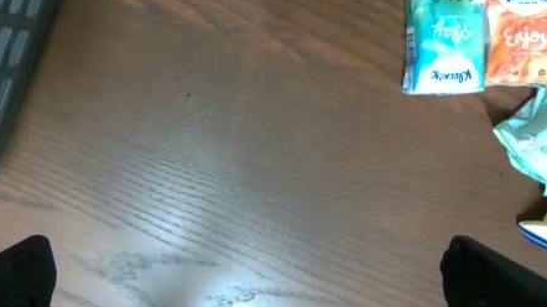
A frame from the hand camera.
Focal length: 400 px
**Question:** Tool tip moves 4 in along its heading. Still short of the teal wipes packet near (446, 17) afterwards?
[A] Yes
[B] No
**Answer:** [A]

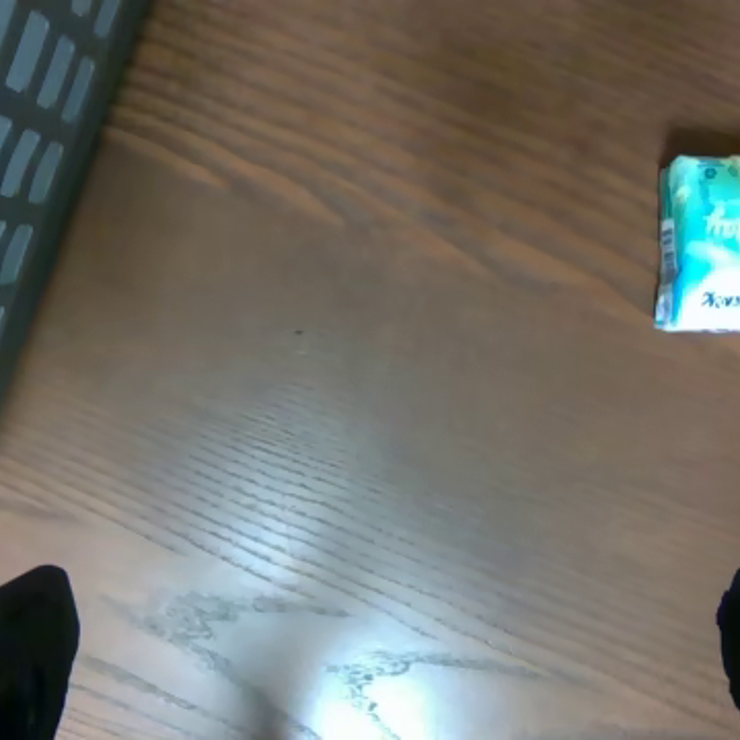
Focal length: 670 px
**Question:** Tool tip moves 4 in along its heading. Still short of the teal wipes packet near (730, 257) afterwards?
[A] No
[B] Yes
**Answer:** [B]

